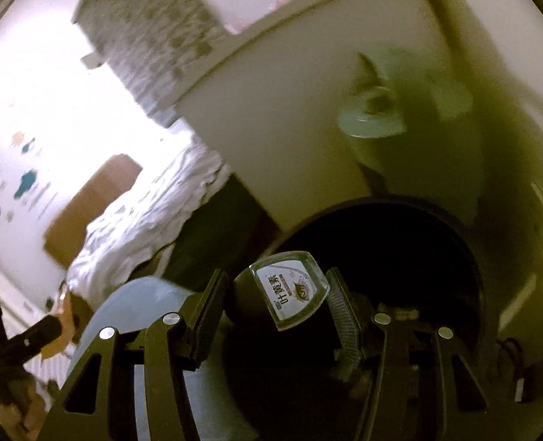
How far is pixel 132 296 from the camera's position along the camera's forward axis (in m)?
0.30

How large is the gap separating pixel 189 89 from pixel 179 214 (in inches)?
18.28

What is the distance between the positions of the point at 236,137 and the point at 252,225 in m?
0.50

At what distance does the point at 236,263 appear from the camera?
32.21 inches

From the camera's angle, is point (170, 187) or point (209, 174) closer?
point (209, 174)

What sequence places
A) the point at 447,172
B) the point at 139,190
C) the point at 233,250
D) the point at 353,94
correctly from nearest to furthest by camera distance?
the point at 447,172, the point at 353,94, the point at 233,250, the point at 139,190

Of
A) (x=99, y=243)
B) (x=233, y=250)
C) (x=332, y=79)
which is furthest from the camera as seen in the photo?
(x=99, y=243)

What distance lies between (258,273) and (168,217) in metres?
0.73

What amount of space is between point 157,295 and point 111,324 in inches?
6.08

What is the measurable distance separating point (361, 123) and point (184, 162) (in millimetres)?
1472

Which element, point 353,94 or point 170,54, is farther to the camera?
point 170,54

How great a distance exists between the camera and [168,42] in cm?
126.4

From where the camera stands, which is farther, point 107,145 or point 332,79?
point 107,145

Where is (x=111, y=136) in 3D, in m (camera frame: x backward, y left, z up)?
(-2.247, 2.066, 1.080)

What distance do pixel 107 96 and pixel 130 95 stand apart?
45.1 centimetres

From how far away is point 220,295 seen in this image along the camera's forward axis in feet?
0.35

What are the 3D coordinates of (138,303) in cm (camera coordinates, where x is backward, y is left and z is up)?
(-27.5, 19.5, -12.1)

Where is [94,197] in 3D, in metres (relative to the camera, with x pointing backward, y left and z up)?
(-1.982, 2.005, 0.260)

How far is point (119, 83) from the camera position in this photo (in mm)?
1619

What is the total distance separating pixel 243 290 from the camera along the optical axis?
0.11m

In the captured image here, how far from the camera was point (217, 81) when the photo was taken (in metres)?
0.38

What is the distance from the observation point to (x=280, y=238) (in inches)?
11.41

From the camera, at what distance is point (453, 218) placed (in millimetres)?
169
